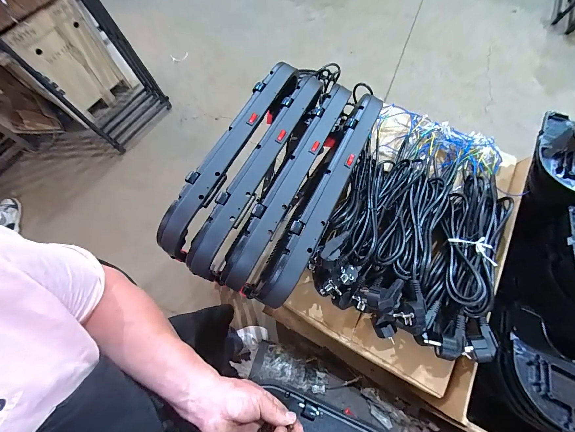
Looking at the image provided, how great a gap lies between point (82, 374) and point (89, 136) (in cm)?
203.9

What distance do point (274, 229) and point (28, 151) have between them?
2191 mm

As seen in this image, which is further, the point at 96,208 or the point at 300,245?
the point at 96,208

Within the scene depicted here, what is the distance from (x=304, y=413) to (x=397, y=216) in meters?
0.385

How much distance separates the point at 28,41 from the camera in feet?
4.557

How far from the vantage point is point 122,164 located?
1701 mm

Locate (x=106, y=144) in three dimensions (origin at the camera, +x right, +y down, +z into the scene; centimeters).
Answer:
(-123.8, -49.0, 175.0)

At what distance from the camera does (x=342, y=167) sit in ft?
1.510

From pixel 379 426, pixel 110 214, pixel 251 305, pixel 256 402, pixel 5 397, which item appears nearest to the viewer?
pixel 5 397

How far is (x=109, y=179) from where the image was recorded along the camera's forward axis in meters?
1.659

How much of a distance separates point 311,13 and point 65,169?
204.2 centimetres

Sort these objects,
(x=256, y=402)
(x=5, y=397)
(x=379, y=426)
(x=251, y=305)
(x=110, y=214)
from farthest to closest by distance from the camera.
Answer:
(x=110, y=214) > (x=251, y=305) > (x=379, y=426) > (x=256, y=402) > (x=5, y=397)

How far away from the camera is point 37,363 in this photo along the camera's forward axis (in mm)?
220

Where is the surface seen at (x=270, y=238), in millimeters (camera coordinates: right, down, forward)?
(-28, 37, 424)

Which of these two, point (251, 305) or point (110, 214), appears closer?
point (251, 305)

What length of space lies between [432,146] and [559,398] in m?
0.488

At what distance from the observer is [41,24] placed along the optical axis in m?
1.391

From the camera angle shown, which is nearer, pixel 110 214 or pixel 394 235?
pixel 394 235

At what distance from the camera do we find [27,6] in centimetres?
136.8

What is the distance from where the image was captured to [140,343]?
0.371 meters

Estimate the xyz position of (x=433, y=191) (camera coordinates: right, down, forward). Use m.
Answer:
(0.308, -0.053, 0.539)

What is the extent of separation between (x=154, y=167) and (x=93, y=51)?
855 millimetres

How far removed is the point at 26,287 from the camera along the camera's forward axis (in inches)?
8.67
